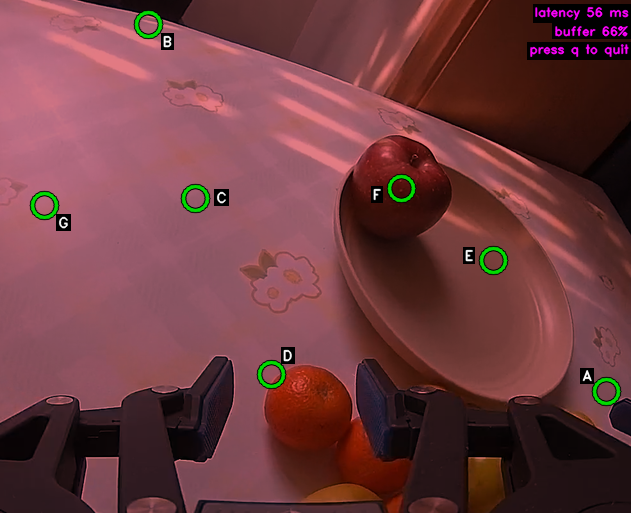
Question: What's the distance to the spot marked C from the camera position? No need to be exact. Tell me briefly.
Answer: Close to 270mm.

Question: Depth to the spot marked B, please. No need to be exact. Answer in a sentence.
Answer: I'd say 375mm.

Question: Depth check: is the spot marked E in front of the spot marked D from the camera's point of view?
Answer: no

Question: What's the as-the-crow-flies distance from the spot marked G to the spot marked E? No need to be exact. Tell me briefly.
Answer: 310mm

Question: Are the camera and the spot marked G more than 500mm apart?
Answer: no

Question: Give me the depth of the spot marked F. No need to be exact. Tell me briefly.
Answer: 266mm from the camera.

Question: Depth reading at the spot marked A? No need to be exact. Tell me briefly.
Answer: Approximately 330mm.

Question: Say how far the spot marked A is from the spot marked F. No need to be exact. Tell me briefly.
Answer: About 251mm apart.

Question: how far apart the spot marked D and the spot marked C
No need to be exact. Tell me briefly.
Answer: Straight line: 113mm.

